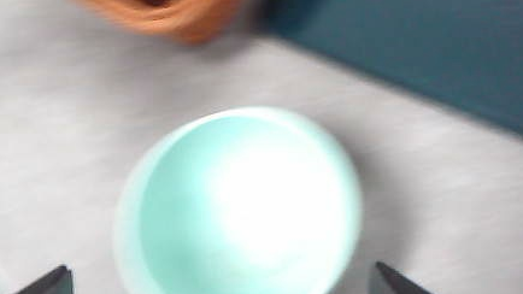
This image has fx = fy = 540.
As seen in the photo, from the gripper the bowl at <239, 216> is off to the right.
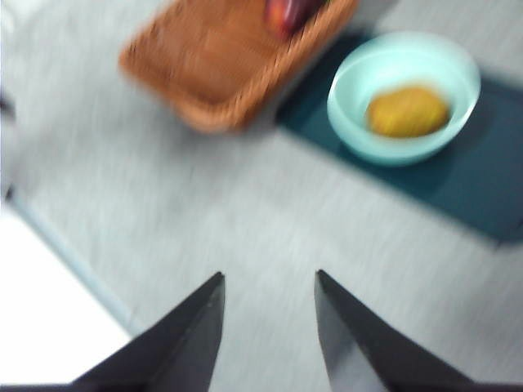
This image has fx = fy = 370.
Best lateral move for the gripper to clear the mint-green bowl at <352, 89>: left.
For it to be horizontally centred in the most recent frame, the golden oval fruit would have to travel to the left.
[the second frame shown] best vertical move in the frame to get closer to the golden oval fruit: up
